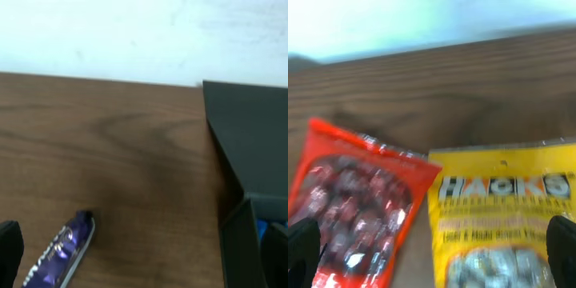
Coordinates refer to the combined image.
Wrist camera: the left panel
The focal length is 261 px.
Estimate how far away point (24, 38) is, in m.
0.408
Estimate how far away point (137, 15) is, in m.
0.371
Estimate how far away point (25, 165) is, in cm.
32.3
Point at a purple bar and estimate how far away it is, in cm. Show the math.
Location: (61, 251)
Opposite edges: (49, 244), (77, 265)
Apparent size = sqrt((77 - 49)**2 + (265 - 244)**2) = 35 px
True size ~ 3.4 cm
Depth = focal length * true size / apparent size = 261 * 3.4 / 35 = 25.4 cm
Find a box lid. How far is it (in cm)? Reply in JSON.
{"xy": [281, 152], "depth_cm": 29.6}
